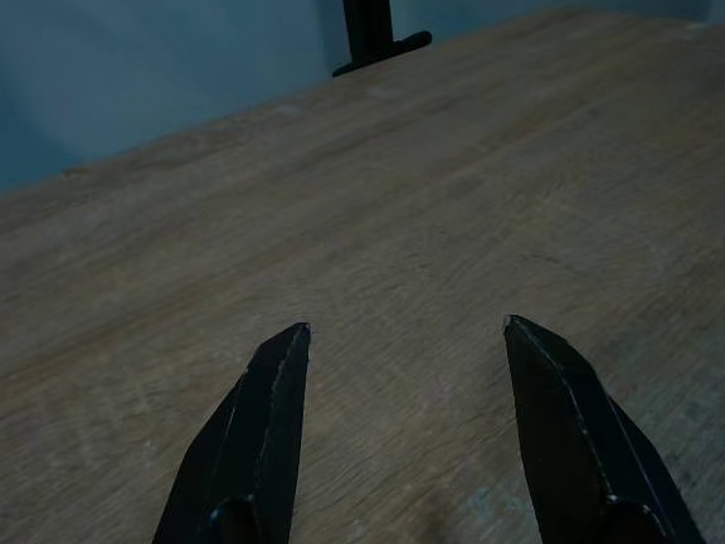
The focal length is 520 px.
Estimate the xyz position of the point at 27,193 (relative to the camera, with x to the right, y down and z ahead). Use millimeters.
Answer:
(-268, -63, 410)

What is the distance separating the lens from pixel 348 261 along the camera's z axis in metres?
0.29

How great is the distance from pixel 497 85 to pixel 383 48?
508 mm

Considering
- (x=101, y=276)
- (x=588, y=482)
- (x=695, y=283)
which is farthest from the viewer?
(x=101, y=276)

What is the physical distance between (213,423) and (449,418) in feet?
0.46

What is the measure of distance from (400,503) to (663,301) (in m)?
0.16

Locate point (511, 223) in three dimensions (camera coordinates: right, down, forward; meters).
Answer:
(0.089, -0.029, 0.304)

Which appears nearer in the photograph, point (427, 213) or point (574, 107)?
point (427, 213)

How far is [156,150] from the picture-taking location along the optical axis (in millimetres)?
453

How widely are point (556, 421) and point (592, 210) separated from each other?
25.4 centimetres

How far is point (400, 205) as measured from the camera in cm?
33.4

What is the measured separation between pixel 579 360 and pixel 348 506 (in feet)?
0.39

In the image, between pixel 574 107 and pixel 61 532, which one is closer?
pixel 61 532

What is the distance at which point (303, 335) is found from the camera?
10.7 cm

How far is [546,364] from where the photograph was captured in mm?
89

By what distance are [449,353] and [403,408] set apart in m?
0.04

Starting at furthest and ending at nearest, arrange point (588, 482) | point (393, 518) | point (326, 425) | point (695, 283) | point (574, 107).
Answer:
point (574, 107) > point (695, 283) > point (326, 425) > point (393, 518) > point (588, 482)

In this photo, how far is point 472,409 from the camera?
205 mm

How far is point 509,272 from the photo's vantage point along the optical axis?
270mm

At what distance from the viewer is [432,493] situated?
0.589 feet

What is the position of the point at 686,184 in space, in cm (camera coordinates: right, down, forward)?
(20.2, -5.5, 31.5)

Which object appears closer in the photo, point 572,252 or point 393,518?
point 393,518

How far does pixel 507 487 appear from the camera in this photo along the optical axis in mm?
178
